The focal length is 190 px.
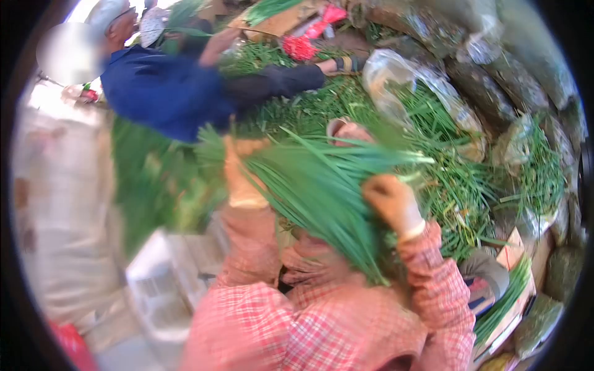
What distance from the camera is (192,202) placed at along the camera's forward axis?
2.520ft

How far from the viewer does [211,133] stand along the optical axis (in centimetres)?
30.5

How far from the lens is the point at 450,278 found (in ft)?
0.687

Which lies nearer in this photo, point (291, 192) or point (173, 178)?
point (291, 192)

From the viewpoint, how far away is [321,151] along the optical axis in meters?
0.313

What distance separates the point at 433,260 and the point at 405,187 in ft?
0.426

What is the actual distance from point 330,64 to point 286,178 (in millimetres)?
726

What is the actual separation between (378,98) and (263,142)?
2.036 ft

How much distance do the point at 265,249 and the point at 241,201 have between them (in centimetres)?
8.5

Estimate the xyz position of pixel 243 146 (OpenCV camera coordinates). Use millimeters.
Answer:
(-97, -64, 288)

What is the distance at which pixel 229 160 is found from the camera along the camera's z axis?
283 millimetres

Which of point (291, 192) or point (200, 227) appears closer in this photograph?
point (291, 192)

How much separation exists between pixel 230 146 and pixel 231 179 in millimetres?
54

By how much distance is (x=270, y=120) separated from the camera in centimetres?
78.1

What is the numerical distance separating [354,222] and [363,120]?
547 millimetres

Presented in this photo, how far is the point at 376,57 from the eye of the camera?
2.151ft

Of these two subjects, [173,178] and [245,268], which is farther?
[173,178]

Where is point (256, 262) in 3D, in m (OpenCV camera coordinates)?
(-0.077, 0.124, 0.285)

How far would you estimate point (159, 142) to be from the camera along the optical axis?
0.832 meters

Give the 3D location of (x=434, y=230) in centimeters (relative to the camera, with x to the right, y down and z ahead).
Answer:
(20.9, 7.1, 24.8)

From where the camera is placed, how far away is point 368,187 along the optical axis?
304mm
